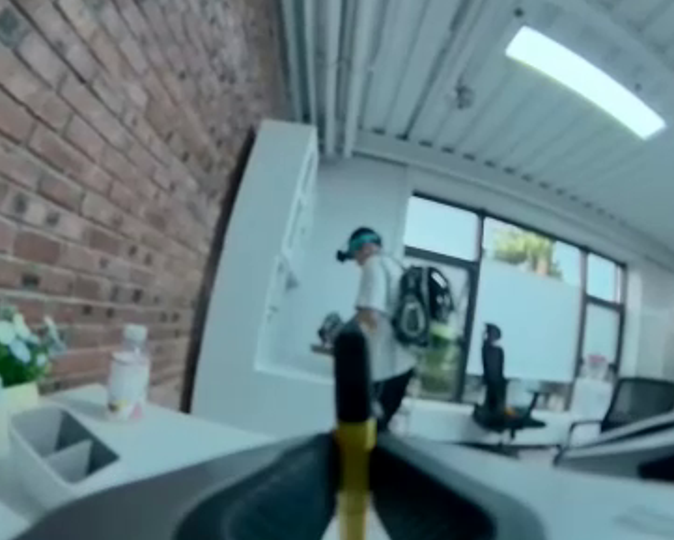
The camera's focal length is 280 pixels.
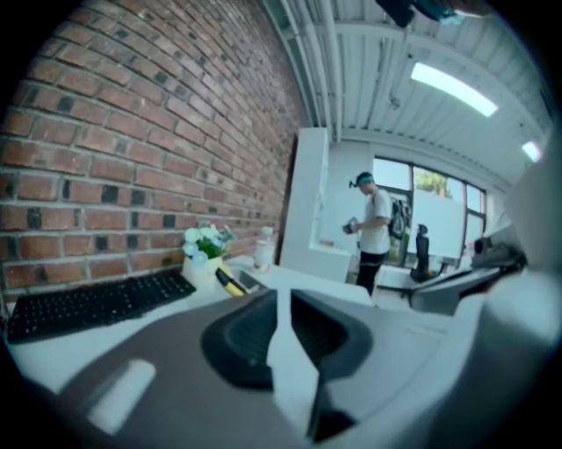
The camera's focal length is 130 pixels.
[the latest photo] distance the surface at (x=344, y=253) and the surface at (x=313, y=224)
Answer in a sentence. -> The straight-line distance between the surface at (x=344, y=253) and the surface at (x=313, y=224) is 0.37 meters.
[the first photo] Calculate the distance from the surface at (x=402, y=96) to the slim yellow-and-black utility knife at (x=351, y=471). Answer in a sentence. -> The distance from the surface at (x=402, y=96) to the slim yellow-and-black utility knife at (x=351, y=471) is 2.64 meters.
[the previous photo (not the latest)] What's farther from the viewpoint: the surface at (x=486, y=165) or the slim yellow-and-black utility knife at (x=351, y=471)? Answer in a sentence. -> Checking the surface at (x=486, y=165) against the slim yellow-and-black utility knife at (x=351, y=471), the farther from the camera turns out to be the surface at (x=486, y=165).
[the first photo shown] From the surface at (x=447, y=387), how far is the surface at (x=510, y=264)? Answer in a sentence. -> The straight-line distance between the surface at (x=447, y=387) and the surface at (x=510, y=264) is 1.56 meters.
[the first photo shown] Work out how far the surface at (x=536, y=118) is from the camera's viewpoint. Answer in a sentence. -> The range from the camera to the surface at (x=536, y=118) is 1.93 meters.
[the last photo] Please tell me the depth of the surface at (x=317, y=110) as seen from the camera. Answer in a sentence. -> The range from the camera to the surface at (x=317, y=110) is 1.40 meters.
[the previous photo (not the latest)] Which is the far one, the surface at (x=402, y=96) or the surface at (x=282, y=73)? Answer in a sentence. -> Comparing the surface at (x=282, y=73) and the surface at (x=402, y=96), the more distant object is the surface at (x=402, y=96).
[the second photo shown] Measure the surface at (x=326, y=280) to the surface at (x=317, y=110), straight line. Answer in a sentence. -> The actual distance between the surface at (x=326, y=280) and the surface at (x=317, y=110) is close to 2.00 meters.
